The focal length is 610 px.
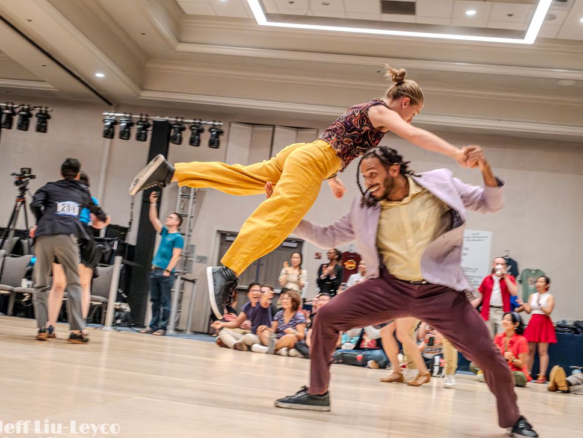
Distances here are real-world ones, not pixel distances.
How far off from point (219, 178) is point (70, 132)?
990cm

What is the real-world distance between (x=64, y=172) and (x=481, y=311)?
20.3 ft

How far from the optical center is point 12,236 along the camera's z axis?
35.9 ft

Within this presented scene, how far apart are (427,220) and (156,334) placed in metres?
7.05

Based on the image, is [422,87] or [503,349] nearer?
[503,349]

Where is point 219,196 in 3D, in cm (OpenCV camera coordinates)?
(-139, -43, 1192)

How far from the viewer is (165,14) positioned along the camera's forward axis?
31.7 feet

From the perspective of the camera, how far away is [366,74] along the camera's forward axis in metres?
10.7

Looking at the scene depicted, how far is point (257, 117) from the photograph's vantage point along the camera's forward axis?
1184 cm

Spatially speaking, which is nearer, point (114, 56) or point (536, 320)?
point (536, 320)

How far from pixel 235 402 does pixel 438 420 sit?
966 mm

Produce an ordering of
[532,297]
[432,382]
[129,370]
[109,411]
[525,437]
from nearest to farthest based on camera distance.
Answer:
1. [109,411]
2. [525,437]
3. [129,370]
4. [432,382]
5. [532,297]

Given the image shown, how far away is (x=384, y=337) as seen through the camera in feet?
17.4

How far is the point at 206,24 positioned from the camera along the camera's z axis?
400 inches

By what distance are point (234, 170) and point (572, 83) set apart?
27.1 feet

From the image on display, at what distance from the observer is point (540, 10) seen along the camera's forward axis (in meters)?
8.25

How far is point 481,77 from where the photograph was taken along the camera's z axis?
1012 cm

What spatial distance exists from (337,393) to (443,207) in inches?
59.0

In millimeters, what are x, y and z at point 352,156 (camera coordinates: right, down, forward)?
(335, -342, 3332)

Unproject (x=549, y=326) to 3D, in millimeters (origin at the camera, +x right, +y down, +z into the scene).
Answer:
(3606, 1500, 8474)

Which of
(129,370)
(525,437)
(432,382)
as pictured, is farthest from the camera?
(432,382)

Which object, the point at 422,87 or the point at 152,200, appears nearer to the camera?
the point at 152,200

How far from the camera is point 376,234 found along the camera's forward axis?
2.70 meters
